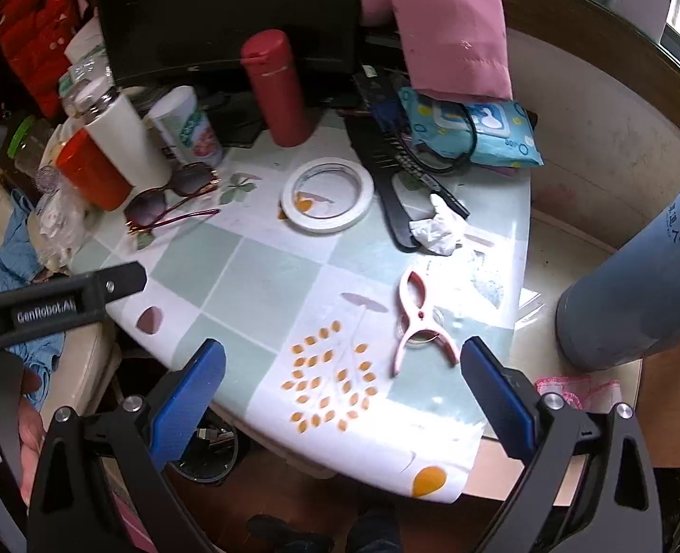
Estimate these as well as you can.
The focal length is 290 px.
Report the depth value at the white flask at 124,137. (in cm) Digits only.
27.1

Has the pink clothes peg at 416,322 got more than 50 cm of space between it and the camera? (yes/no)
No

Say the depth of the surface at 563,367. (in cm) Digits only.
33.5

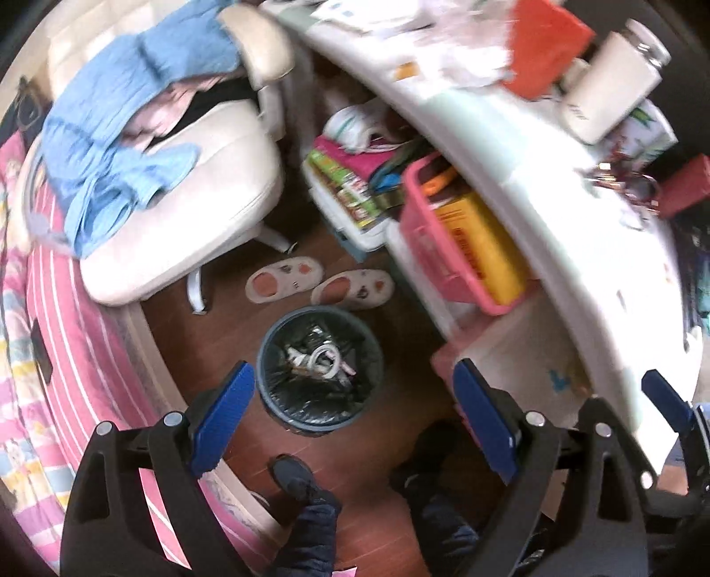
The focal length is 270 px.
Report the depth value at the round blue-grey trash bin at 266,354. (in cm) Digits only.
56.9

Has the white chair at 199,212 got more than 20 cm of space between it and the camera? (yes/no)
Yes

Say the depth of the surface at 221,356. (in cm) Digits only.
82.0

